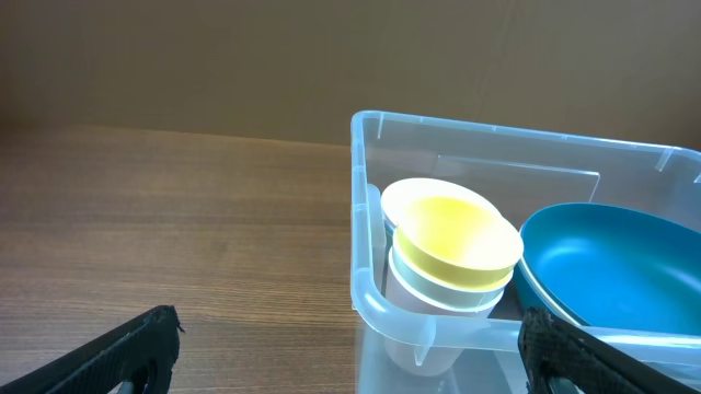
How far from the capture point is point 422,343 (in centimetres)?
14.5

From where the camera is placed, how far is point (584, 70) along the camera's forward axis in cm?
58.3

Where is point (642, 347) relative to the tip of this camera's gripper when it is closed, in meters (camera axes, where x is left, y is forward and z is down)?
(-0.123, 0.052, 0.029)

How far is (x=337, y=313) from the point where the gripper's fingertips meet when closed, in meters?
0.227

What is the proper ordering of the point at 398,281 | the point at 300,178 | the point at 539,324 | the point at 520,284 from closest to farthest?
the point at 539,324 < the point at 398,281 < the point at 520,284 < the point at 300,178

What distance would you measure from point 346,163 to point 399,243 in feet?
1.160

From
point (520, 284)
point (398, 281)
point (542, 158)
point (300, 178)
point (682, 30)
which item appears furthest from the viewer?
point (682, 30)

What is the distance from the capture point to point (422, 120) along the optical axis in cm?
36.8

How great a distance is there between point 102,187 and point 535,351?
0.491 metres

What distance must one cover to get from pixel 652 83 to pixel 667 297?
1.499 ft

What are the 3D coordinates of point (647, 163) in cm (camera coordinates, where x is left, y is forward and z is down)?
(-33.4, 39.5, -3.9)

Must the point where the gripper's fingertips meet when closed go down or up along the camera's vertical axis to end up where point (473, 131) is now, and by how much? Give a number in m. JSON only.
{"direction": "up", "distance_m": 0.103}

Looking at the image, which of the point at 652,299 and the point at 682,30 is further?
the point at 682,30

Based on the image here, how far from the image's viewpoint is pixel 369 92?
1.912 feet

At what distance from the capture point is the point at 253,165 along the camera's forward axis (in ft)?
1.716

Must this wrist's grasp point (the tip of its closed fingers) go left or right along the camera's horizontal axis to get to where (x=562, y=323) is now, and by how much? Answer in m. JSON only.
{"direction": "right", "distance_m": 0.049}

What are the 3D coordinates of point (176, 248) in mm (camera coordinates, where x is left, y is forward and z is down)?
(175, 355, 51)

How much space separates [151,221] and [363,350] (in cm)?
26.8

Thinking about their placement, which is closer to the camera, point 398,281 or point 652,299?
point 398,281

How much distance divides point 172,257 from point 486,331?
30.3 cm

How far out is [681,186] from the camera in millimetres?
386

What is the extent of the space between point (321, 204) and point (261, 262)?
12.8 centimetres

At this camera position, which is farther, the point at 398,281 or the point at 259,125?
the point at 259,125

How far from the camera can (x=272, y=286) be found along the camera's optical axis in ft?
1.081

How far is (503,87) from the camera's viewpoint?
592 millimetres

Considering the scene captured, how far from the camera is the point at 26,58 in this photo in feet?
1.733

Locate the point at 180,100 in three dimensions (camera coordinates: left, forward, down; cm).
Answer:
(27.6, 57.1, -15.8)
